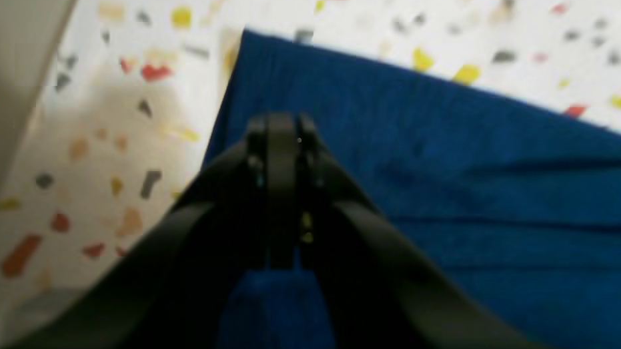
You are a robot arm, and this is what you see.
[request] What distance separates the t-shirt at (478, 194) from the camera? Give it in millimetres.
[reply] 187 mm
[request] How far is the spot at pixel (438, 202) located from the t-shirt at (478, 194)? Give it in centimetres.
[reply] 2.0 cm
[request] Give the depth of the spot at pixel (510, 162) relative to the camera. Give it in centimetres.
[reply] 19.1 cm
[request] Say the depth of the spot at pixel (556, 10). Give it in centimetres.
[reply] 20.4 cm
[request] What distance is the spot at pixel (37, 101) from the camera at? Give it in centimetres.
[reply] 15.9 cm
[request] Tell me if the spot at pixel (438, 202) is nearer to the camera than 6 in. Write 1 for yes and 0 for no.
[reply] 0
